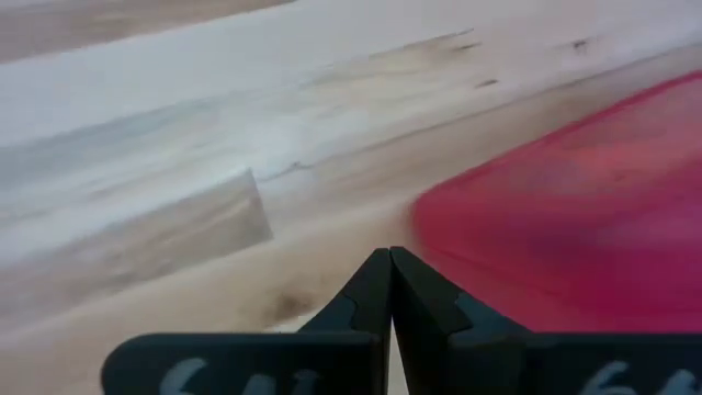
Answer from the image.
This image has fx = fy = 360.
**Question:** Given the surface at x=304, y=115 and the surface at x=625, y=341, return the one farther from the camera.
**Answer:** the surface at x=304, y=115

**Question:** What's the camera's distance to the surface at x=257, y=210?
**Answer:** 7.5 inches

**Question:** Please compute the straight-line distance between the surface at x=304, y=115 and the surface at x=412, y=133.
**Answer:** 2.5 inches

**Question:** Can you tell if the surface at x=412, y=133 is more than 3.8 inches away from the camera? (Y/N)
**Answer:** Y

**Question:** Say the depth of the surface at x=524, y=56.
**Answer:** 9.0 inches

**Question:** i need the depth for the surface at x=149, y=198
**Answer:** 7.2 inches

**Question:** Any idea how far the surface at x=347, y=88 is from the surface at x=149, y=198?
**Answer:** 4.8 inches

